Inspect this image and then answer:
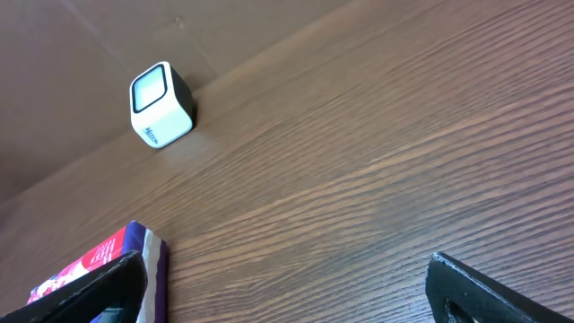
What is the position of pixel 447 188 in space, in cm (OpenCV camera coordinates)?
(11.6, 2.0, 20.5)

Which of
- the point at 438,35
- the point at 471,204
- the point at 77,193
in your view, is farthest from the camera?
the point at 77,193

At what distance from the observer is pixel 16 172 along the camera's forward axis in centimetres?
73.5

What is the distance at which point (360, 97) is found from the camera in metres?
0.320

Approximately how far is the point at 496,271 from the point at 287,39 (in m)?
0.485

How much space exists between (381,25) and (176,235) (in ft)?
1.244

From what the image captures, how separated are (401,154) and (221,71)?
1.466ft

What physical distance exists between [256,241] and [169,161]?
0.256 meters

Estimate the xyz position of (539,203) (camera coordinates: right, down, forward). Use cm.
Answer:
(15.2, 2.6, 17.2)

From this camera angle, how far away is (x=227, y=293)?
24.0 cm

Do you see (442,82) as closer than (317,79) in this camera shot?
Yes

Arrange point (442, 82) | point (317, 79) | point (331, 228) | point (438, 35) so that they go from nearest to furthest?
point (331, 228)
point (442, 82)
point (438, 35)
point (317, 79)

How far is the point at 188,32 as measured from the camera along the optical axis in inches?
20.93

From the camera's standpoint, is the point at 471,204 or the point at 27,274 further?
the point at 27,274

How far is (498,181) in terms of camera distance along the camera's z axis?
0.628 ft

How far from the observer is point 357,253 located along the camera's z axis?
0.207 m

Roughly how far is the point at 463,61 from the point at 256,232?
25.6cm

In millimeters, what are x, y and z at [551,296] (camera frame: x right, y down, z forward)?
(133, 68, 145)

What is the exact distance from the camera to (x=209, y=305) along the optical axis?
0.789 ft

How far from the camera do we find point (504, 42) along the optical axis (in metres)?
0.268

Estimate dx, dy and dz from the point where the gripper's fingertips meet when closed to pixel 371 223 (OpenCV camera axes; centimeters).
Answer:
(6.5, 1.3, 12.2)

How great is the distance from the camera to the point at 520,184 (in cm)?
18.4

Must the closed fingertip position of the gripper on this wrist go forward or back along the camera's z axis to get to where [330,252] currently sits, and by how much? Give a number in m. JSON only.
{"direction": "forward", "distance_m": 0.123}

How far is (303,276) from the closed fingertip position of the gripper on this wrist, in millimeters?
133

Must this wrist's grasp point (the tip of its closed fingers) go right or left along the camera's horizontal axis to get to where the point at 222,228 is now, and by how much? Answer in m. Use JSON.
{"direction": "left", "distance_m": 0.062}

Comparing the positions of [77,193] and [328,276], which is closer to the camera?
[328,276]

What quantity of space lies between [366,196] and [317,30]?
358mm
